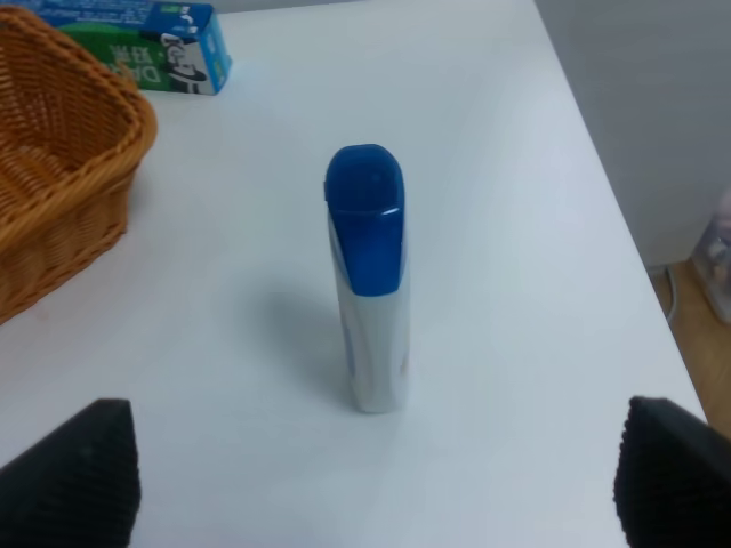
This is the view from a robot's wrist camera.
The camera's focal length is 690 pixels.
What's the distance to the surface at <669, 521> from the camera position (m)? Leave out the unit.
0.11
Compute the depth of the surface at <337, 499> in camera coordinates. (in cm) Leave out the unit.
35
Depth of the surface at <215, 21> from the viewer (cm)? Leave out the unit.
53
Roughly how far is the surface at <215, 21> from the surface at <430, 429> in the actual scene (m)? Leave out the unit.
0.35
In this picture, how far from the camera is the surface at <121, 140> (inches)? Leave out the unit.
17
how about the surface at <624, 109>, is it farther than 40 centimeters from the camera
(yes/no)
Yes
